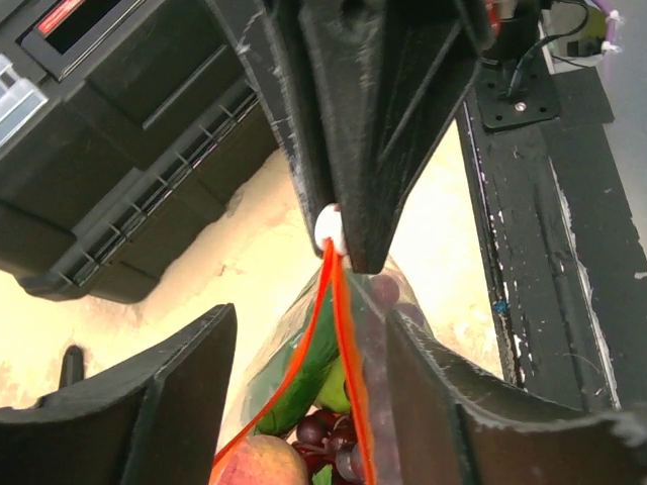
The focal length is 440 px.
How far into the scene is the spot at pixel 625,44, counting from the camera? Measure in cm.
Around 41 cm.

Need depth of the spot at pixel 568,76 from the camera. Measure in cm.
Somewhere near 42 cm.

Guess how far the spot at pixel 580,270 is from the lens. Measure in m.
Maybe 0.35 m.

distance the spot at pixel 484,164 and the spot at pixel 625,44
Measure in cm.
Roughly 18 cm.

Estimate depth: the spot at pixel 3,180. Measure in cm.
I'd say 30 cm.

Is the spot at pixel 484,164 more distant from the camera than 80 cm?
nope

